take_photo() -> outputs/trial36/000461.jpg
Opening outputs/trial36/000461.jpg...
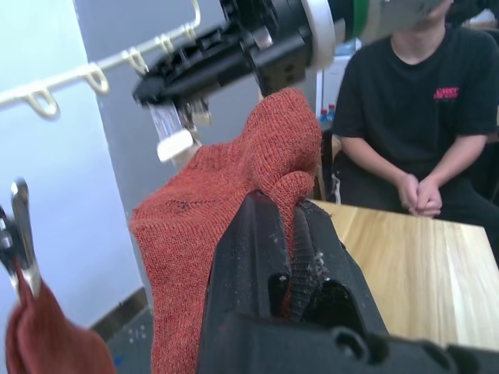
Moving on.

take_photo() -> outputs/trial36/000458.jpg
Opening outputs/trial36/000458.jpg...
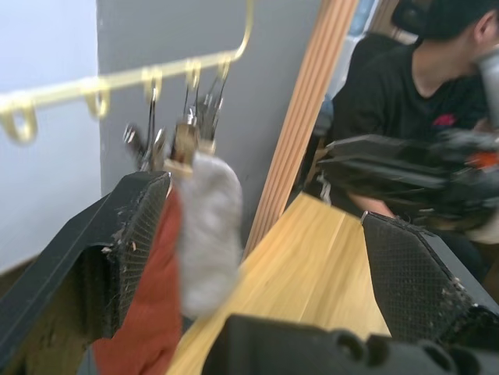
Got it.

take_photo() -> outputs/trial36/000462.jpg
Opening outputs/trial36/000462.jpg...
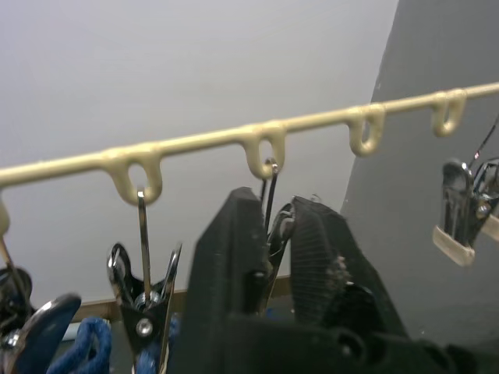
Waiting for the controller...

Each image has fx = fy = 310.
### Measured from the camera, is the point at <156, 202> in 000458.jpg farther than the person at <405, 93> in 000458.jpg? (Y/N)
N

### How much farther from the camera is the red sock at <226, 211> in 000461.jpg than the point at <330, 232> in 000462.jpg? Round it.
3 centimeters

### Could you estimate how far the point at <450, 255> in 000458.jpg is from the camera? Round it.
8 centimeters

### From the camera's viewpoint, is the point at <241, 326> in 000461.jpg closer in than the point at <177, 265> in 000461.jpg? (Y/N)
Y

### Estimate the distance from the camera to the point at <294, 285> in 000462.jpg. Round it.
8 centimeters

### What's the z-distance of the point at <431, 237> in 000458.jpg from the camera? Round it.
8 centimeters

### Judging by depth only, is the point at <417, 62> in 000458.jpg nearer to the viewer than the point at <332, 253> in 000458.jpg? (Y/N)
N

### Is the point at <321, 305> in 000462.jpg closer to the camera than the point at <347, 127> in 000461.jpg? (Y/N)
Y

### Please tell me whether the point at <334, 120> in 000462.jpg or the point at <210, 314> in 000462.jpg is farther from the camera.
The point at <334, 120> in 000462.jpg

